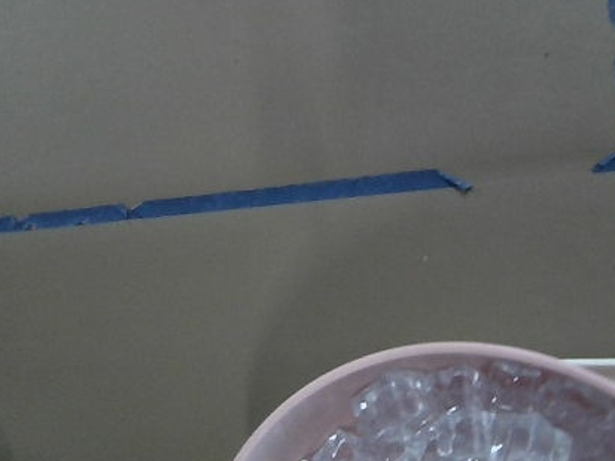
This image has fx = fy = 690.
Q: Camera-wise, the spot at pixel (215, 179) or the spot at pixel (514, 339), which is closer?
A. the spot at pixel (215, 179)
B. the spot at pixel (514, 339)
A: B
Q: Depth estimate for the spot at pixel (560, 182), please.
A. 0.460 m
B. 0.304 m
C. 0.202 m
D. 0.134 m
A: B
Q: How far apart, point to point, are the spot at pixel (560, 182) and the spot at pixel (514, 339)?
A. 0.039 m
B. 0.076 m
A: B
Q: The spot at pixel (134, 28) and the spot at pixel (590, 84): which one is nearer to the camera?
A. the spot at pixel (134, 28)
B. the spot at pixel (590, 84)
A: B
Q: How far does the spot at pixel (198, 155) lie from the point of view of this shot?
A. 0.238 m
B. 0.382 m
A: B
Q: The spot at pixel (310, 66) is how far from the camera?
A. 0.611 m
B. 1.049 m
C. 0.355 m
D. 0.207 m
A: C
